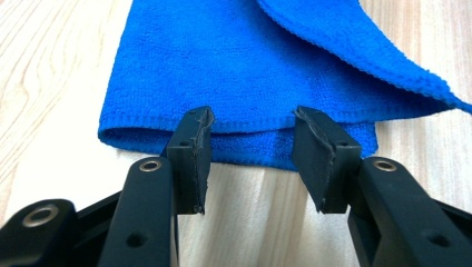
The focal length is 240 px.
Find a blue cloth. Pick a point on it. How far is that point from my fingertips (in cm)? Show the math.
Where the fingertips would meet: pixel (258, 147), depth ≈ 11.2 cm
Blue cloth: pixel (251, 58), depth ≈ 11.6 cm
Forward = object depth - fingertip depth = 11.6 - 11.2 = 0.4 cm
Right of the fingertips ≈ -0.3 cm
Down from the fingertips ≈ -4.3 cm
Total distance = √(forward² + right² + down²) = √(0.4² + (-0.3)² + (-4.3)²) = 4.3 cm
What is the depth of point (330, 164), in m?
0.072
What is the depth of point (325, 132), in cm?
7.7
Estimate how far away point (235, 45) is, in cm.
12.0
